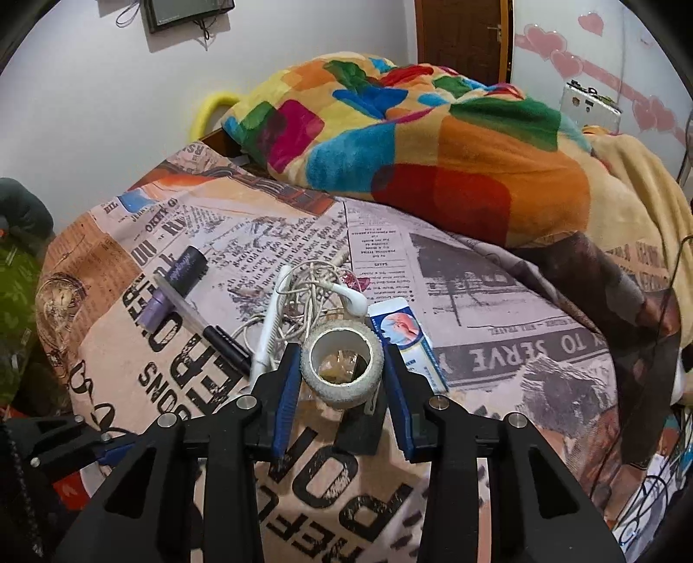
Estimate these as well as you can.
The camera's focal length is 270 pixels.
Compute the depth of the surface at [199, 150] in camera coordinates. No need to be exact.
53 cm.
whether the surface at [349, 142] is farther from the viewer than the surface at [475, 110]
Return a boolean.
True
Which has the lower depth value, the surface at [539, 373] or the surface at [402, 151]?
The surface at [539, 373].
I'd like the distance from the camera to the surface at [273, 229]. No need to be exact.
26 cm.
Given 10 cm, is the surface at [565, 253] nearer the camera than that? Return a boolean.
False
